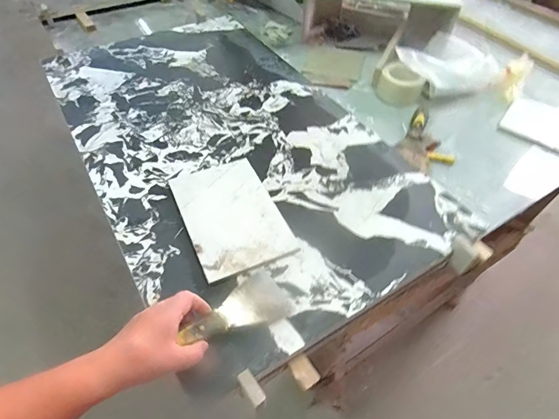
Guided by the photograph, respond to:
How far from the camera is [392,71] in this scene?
0.886 m

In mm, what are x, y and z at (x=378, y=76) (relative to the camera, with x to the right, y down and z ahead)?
(244, -327, 905)

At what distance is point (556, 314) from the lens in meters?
1.373

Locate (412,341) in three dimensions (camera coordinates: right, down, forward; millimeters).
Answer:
(502, 497, 1378)

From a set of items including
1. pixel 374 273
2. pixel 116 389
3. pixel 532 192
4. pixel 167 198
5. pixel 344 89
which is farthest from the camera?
pixel 344 89

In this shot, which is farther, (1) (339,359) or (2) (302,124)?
(1) (339,359)

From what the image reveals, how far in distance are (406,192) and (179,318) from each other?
449mm

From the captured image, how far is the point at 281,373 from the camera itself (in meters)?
1.247

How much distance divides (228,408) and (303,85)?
1047 mm

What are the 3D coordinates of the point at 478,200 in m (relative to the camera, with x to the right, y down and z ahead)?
(0.378, -0.017, 0.698)

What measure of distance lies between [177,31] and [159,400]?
3.858ft

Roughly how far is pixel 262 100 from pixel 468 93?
0.491 m

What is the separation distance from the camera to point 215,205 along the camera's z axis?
0.622m

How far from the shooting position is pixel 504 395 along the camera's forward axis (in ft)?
4.070

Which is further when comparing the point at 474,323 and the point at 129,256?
the point at 474,323

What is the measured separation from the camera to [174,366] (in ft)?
1.322

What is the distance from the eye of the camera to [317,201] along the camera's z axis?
0.647 metres

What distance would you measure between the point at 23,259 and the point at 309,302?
2.210 metres

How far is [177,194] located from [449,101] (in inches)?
26.82

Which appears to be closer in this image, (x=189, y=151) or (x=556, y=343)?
(x=189, y=151)

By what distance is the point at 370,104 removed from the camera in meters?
0.888

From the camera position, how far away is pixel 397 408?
4.054ft

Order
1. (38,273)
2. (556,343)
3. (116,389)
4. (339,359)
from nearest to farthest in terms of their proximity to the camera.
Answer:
(116,389) → (339,359) → (556,343) → (38,273)
